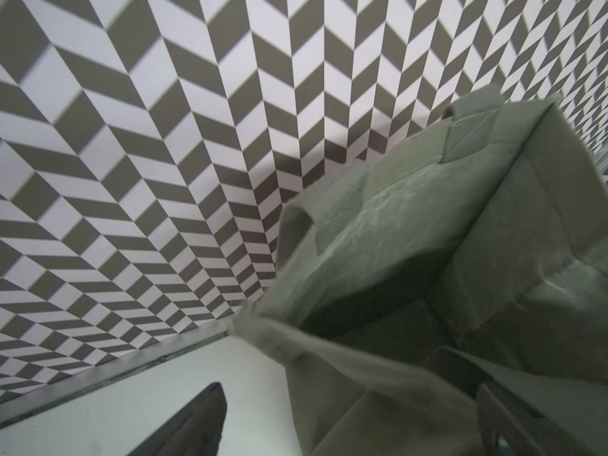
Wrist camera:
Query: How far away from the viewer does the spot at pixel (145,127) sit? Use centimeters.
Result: Relative to the camera, the spot at pixel (145,127) sits at a depth of 20.1 cm.
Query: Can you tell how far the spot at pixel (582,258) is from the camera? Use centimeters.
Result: Along the camera's viewing axis, the spot at pixel (582,258) is 15.8 cm out.
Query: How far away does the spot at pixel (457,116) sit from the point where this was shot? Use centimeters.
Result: The distance between the lens and the spot at pixel (457,116) is 14.5 cm.
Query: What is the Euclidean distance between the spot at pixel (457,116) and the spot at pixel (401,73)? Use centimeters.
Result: The real-world distance between the spot at pixel (457,116) and the spot at pixel (401,73) is approximately 11.7 cm.
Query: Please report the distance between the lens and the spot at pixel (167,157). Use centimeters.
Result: Looking through the camera, the spot at pixel (167,157) is about 22.1 cm away.
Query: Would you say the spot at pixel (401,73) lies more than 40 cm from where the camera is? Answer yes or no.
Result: no
